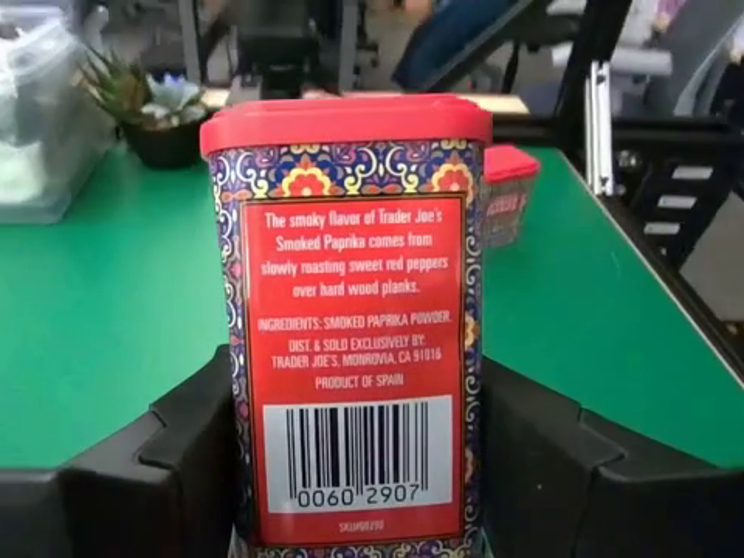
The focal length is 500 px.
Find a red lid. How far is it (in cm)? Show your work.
Pixel: (344, 124)
Edges: (202, 129), (490, 114)
Apparent size = sqrt((490 - 202)^2 + (129 - 114)^2) = 288 px
True size: about 4.4 cm
Depth = focal length * true size / apparent size = 500 * 4.4 / 288 = 7.6 cm
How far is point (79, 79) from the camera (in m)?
0.535
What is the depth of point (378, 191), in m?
0.073
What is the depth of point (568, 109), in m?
0.634
